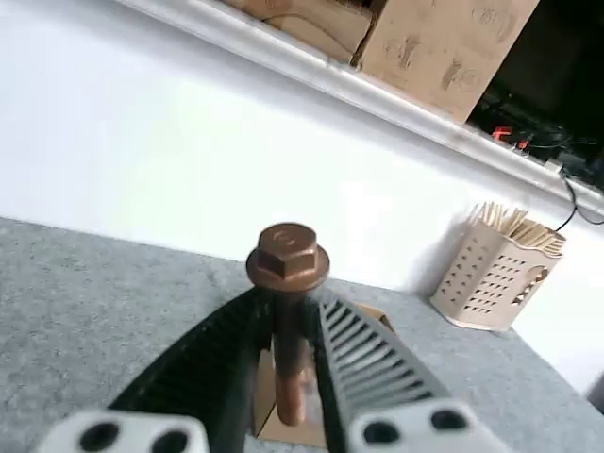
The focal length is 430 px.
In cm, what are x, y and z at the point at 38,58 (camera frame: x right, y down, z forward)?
(-24.8, -15.8, 40.1)

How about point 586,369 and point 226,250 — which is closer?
point 226,250

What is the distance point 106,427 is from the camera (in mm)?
71

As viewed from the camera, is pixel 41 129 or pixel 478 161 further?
pixel 478 161

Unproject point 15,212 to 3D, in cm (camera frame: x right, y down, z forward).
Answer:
(-30.4, -1.5, 45.4)

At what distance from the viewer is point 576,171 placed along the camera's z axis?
787mm

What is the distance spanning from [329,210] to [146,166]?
9.72 inches

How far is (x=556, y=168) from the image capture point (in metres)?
0.699

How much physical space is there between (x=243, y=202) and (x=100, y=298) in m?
0.206

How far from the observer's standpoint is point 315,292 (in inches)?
4.25

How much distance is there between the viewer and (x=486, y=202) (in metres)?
0.692

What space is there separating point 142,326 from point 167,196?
170mm

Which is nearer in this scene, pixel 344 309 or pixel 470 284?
pixel 344 309

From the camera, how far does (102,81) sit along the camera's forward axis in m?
0.429

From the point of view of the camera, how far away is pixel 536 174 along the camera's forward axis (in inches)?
26.54

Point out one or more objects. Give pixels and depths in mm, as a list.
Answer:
- copper bolt [288, 264]: 101 mm

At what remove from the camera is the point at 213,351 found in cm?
9.7

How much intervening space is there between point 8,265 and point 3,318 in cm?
7.3
